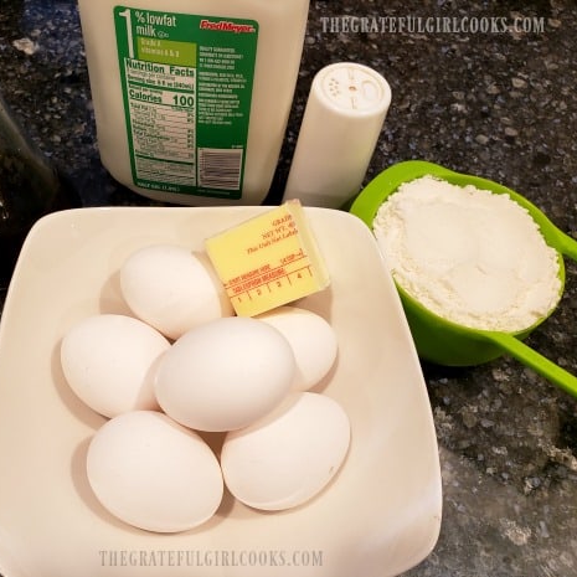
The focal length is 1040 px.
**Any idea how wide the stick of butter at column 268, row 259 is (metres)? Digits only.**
0.04

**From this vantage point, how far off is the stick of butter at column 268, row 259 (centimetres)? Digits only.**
44

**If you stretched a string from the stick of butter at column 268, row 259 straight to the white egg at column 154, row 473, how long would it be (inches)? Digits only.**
4

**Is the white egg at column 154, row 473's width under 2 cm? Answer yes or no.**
no

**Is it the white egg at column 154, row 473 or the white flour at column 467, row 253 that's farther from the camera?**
white flour

